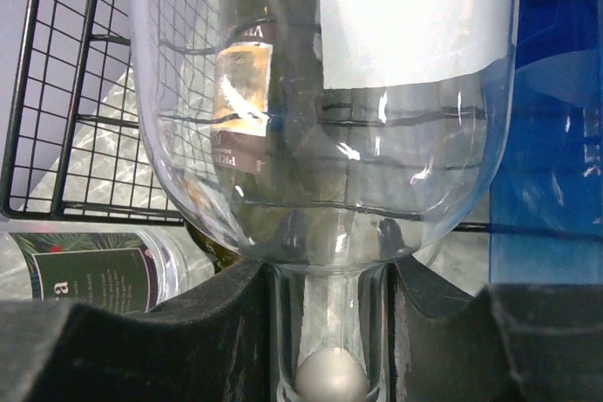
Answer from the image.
1. Would the gripper still be short of the blue bottle at 586,158 after advancing 10 cm in the direction it points?
no
2. what is distance of the green-labelled bottle at 89,271 to the camera
[centimeters]
21.6 cm
3. Does the end effector need a leftward or rightward shift to align with the blue bottle at 586,158?
right
